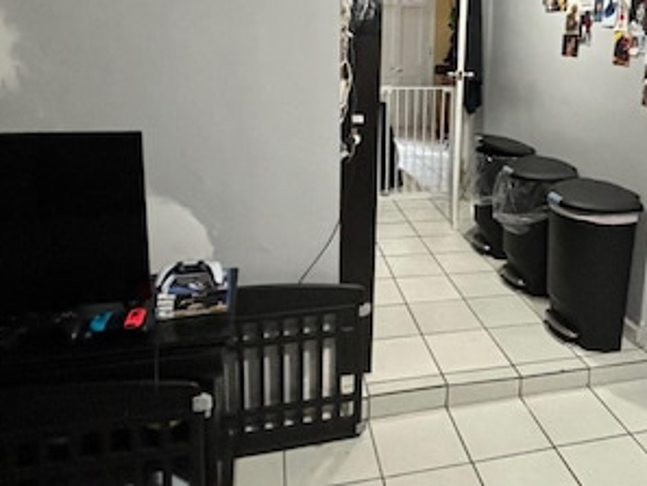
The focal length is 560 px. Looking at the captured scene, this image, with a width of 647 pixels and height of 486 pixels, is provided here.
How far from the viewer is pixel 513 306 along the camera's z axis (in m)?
2.83

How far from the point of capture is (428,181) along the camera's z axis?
4.93 meters

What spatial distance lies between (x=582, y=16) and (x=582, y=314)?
5.04 feet

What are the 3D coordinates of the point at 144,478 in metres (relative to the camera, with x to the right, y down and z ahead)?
(-0.40, 0.53, 1.56)

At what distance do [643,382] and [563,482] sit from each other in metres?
0.75

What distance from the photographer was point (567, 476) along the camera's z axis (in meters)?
1.90

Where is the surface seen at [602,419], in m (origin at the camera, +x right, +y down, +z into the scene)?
(1.08, 0.66, 2.14)

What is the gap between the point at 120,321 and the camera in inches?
62.4

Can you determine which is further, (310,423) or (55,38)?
(310,423)

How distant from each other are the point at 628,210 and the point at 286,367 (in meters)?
1.50

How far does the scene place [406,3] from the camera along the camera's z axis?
6.78m

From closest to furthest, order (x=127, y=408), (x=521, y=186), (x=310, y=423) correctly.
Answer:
(x=127, y=408) < (x=310, y=423) < (x=521, y=186)

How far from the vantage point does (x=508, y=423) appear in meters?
2.16

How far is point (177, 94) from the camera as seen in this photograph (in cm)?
176

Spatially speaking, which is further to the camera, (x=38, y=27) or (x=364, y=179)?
(x=364, y=179)

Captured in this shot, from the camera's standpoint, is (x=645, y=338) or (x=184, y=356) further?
(x=645, y=338)

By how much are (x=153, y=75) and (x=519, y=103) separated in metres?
2.62

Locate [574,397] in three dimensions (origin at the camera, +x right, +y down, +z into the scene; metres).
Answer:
(1.03, 0.62, 2.28)

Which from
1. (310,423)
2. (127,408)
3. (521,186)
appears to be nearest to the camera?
(127,408)

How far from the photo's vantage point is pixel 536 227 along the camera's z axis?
2762 mm

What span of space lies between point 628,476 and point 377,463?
835 mm

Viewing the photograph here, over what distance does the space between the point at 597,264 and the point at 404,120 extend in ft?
14.6

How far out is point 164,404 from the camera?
4.86ft
